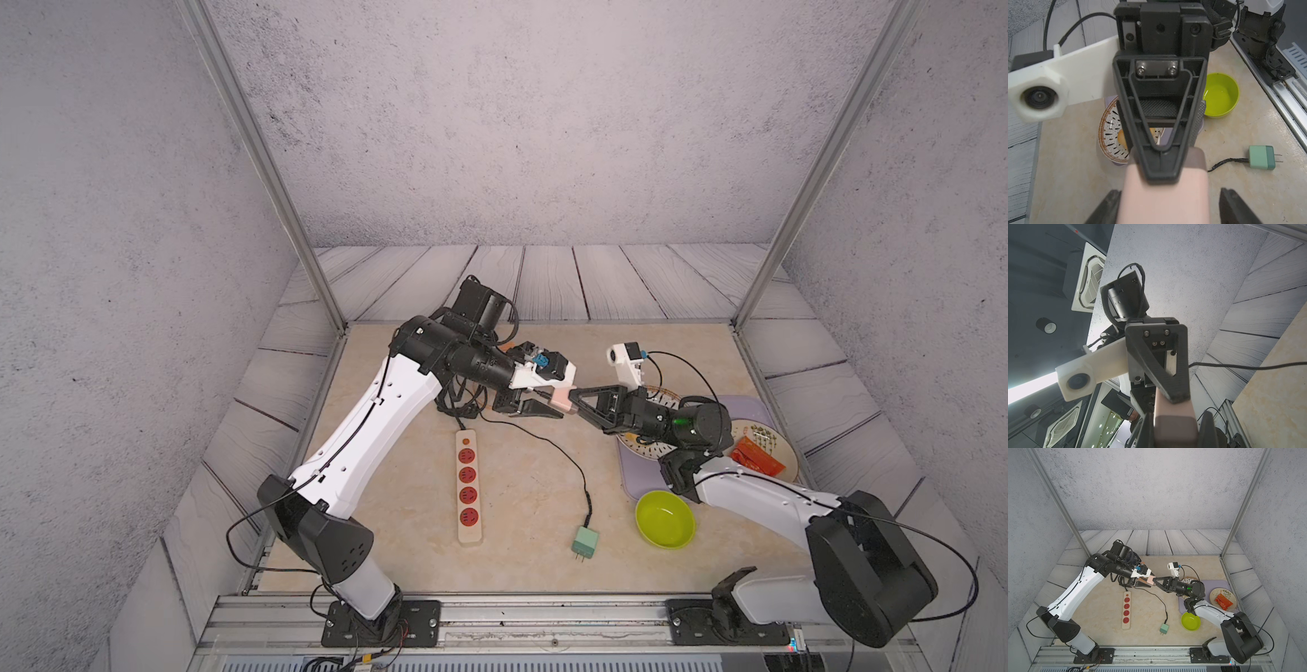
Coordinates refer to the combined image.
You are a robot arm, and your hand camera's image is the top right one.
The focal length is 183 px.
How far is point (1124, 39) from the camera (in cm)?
12.4
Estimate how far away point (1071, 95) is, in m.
0.14
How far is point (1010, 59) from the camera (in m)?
0.62
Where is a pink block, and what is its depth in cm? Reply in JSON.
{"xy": [1161, 217], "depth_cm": 7.4}
